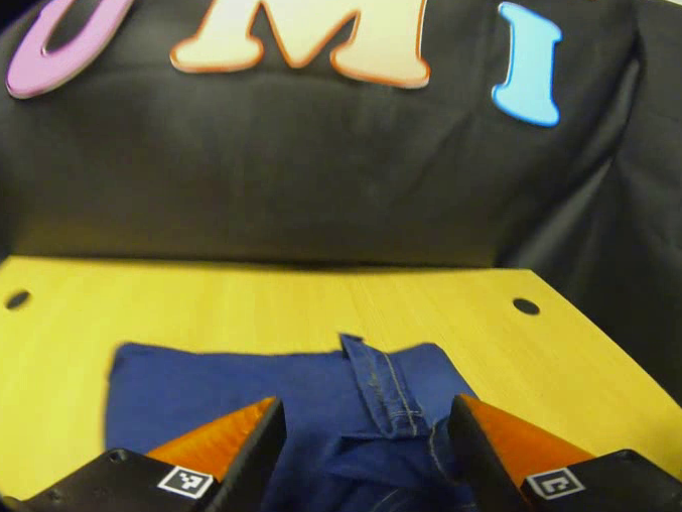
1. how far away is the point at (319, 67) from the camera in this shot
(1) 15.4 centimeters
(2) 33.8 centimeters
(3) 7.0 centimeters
(2)
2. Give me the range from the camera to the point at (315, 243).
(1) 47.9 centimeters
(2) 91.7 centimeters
(1)
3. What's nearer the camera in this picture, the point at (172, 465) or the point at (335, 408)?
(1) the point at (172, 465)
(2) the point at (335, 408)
(1)
